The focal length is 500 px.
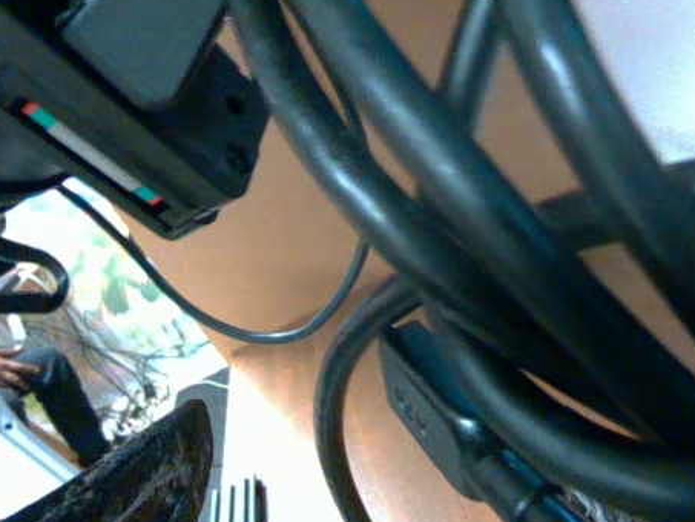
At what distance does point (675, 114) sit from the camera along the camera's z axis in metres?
0.685

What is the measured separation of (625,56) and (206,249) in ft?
2.521

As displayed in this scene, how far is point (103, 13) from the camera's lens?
3.31 inches

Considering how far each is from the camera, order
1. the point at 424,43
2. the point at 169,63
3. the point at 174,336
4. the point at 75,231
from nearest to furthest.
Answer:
the point at 169,63, the point at 424,43, the point at 75,231, the point at 174,336

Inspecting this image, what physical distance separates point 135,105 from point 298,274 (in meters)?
0.875

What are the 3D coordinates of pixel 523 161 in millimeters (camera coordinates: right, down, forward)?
(348, -195, 954)

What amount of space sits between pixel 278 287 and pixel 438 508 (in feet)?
1.763

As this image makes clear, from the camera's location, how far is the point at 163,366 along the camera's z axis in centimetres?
260.1

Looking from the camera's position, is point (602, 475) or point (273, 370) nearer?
point (602, 475)

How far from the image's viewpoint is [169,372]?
259.1 centimetres

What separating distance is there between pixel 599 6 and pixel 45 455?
0.902m

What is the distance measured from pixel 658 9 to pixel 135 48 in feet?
2.529

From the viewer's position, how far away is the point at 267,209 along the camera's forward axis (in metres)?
0.905

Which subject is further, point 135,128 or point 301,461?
point 301,461

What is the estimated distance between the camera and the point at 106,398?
260.2 cm

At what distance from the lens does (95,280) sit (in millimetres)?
2418

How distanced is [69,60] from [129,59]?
0.40 inches

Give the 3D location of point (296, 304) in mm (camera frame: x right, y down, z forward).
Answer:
(-97, 85, 991)

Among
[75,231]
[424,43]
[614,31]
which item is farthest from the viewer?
[75,231]

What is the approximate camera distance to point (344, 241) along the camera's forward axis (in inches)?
37.68

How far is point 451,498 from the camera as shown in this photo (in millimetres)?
536

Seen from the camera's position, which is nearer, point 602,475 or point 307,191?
point 602,475

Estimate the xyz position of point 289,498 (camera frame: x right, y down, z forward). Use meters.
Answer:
(-0.072, 0.298, 0.635)
